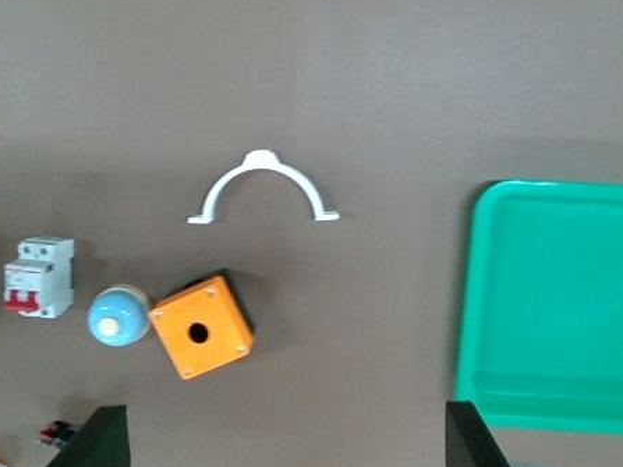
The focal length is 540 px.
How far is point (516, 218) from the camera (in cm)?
55.7
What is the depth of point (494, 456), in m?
0.118
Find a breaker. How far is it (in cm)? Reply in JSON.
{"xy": [38, 283], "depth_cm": 51.7}
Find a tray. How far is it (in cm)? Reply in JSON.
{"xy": [615, 319], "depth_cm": 57.4}
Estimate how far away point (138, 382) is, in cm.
60.3
